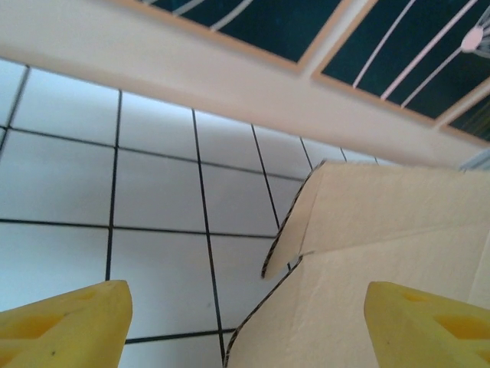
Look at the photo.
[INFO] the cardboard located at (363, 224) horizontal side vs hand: right
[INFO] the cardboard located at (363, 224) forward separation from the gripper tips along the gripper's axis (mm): 77
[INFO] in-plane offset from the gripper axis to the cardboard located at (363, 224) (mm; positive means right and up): 67, -24
